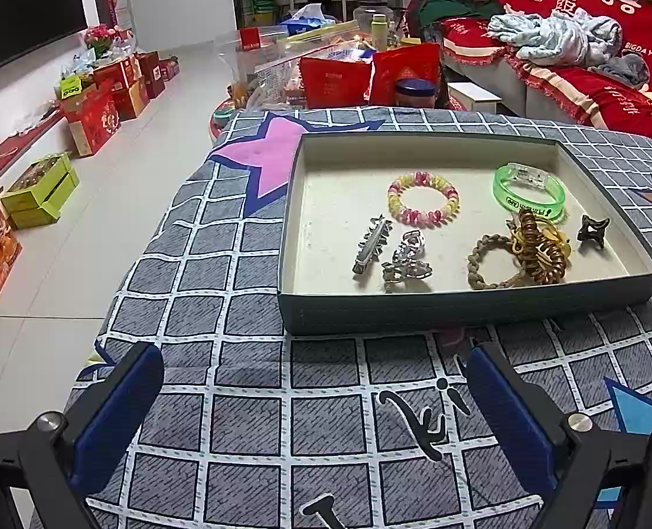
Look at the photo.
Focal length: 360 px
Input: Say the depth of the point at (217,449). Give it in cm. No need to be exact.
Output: Approx. 17 cm.
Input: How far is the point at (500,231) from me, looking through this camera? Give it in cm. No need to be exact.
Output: Approx. 27 cm.
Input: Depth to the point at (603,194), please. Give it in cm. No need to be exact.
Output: Approx. 27 cm.
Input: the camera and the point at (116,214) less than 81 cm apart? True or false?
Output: False.
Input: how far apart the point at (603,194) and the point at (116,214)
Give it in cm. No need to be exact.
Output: Approx. 153 cm.
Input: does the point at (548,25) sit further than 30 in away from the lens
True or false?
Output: True.
